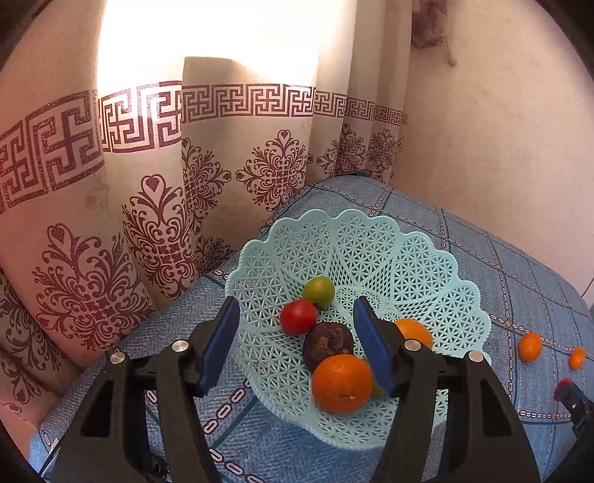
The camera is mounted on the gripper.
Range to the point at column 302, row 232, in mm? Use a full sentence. In camera coordinates, the point at column 302, row 232 has a depth of 222 millimetres.
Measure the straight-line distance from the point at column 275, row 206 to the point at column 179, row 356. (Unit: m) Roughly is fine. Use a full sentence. A straight line from the point at column 275, row 206 to the point at column 179, row 356 would be 0.32 metres long.
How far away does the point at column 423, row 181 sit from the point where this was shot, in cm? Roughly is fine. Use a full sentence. The range from the camera to the point at column 423, row 181 is 95 centimetres.
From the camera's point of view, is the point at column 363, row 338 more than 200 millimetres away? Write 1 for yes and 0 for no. 0
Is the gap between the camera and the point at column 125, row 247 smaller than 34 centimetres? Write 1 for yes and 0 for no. 1
